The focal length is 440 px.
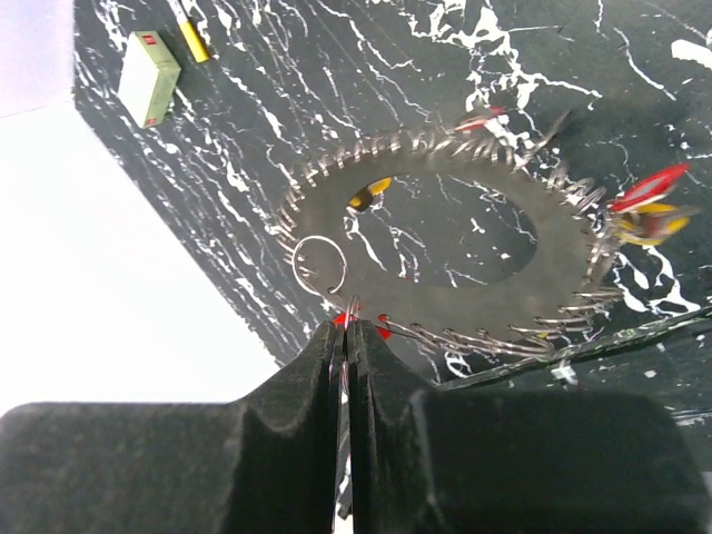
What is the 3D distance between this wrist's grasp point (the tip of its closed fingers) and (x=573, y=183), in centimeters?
23.2

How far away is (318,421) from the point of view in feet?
0.25

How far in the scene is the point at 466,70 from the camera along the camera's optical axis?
315 millimetres

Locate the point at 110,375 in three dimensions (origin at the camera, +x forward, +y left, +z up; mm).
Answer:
(676, 383, -162)

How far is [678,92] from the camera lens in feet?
0.81

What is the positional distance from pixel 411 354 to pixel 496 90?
1.012 feet

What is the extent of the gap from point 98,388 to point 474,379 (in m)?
0.56

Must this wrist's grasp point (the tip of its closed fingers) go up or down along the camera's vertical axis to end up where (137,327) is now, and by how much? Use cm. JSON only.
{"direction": "down", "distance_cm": 7.6}

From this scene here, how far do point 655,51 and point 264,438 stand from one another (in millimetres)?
302

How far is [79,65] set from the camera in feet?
2.23

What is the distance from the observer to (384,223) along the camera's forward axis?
43.9 centimetres

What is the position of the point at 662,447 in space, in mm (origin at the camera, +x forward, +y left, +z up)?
(31, -22, -13)

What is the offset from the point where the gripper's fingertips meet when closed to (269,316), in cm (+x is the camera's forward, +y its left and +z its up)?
(54.5, 13.0, -5.5)

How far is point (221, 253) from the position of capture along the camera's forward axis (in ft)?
2.25

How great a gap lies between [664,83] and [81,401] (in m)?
0.77

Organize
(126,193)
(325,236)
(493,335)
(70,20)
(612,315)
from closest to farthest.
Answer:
(493,335)
(325,236)
(612,315)
(70,20)
(126,193)

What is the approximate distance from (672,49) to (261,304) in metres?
0.58

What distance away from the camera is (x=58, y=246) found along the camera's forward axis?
698 millimetres

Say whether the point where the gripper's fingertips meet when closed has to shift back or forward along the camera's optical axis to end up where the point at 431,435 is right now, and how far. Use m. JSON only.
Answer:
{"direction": "back", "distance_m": 0.110}

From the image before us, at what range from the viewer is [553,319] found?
0.17 metres

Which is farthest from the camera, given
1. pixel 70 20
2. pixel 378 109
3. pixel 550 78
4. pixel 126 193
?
pixel 126 193

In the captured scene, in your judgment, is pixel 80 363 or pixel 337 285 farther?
pixel 80 363

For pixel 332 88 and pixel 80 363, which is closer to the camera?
pixel 332 88

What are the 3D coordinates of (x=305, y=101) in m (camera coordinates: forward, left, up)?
(0.426, 0.050, 0.165)

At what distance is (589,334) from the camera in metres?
0.36

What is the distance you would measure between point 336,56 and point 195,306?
54.5 centimetres

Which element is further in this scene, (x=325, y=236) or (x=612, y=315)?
(x=612, y=315)
